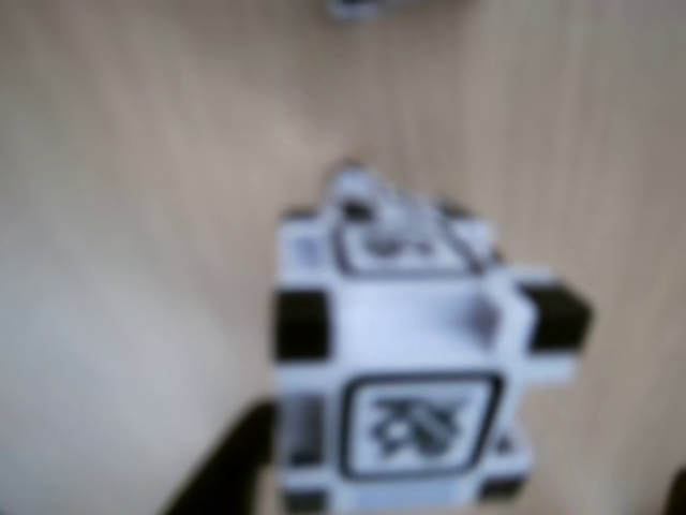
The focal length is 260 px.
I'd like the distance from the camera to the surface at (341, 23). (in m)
Depth: 0.097 meters.
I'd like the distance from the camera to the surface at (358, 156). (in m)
Depth: 0.117 meters.
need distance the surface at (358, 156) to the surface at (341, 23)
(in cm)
Roughly 4.7 centimeters.
